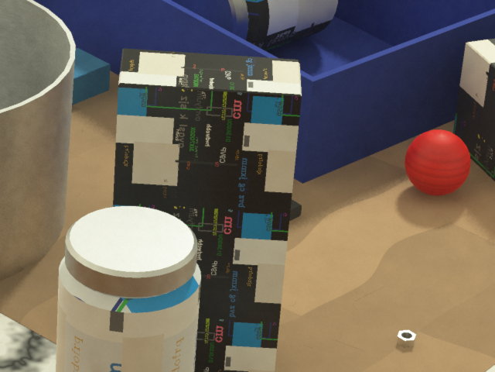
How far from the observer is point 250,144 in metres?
1.031

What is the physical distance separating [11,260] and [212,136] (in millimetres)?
202

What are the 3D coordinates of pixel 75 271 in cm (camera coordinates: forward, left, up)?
(94.9, 8.2, -4.1)

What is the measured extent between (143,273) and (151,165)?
0.113 meters

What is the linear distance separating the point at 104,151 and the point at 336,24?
0.268 m

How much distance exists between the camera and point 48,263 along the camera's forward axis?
3.922 feet

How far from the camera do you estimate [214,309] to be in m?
1.082

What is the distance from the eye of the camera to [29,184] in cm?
115.9

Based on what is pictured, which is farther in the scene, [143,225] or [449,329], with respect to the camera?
[449,329]

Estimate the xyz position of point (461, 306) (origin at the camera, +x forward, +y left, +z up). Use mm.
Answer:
(1188, -128, -72)

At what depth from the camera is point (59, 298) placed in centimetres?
96.9

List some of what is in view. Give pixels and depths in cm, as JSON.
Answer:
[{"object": "jar", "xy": [128, 294], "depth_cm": 94.0}, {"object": "ball", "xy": [437, 162], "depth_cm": 127.3}]

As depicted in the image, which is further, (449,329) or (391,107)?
(391,107)

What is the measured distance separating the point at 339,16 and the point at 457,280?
359mm

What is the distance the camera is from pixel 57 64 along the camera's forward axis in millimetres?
1230

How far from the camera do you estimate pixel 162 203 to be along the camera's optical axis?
1.048 metres

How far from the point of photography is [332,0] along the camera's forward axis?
144.1cm

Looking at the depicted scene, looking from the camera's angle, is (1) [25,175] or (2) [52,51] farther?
(2) [52,51]
